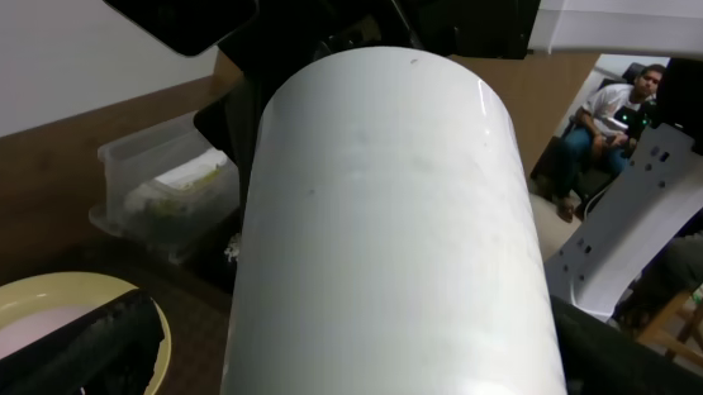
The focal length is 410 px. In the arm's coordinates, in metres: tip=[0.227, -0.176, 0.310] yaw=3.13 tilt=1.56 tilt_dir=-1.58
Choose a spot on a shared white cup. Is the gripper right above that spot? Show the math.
Shared white cup: pixel (378, 231)
Going straight down, the gripper lands: below the image
Error right in the image ≈ -0.004 m
Error up in the image ≈ -0.012 m, ignoring height (the point only appears above the landing spot because of the viewpoint)
Image right, in the arm's axes = (cos(yaw), sin(yaw)) = (cos(3.13), sin(3.13)) = (-1.000, 0.012)
Image up, in the arm's axes = (-sin(yaw), cos(yaw)) = (-0.012, -1.000)
Move = error right · image right + error up · image up = -0.004 · (-1.000, 0.012) + (-0.012) · (-0.012, -1.000) = (0.004, 0.012) m
New position = tip + move = (0.227, -0.176) + (0.004, 0.012) = (0.231, -0.164) m
Length of the move = √(0.004² + 0.012²) = 0.013 m
Lined up (within 0.02 m)? 0.013 < 0.02, so yes
